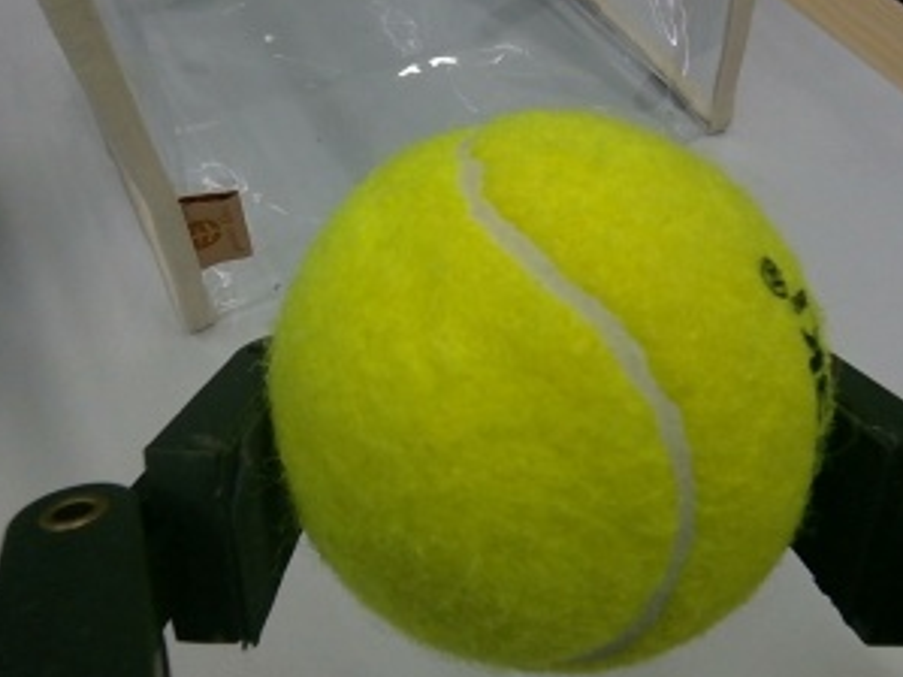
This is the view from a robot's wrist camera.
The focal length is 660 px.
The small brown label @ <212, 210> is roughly 1.7 cm across.
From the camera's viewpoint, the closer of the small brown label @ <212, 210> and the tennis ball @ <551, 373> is the tennis ball.
